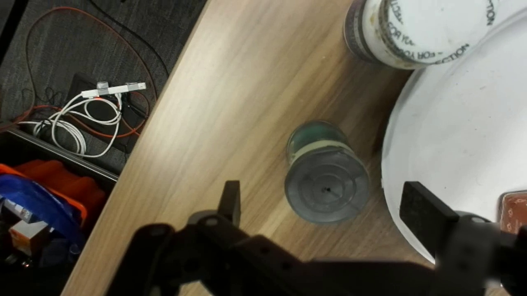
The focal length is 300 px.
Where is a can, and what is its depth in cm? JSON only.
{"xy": [327, 185], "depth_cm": 15.9}
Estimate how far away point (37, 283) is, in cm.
95.3
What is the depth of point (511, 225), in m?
0.208
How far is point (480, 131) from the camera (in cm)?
20.6
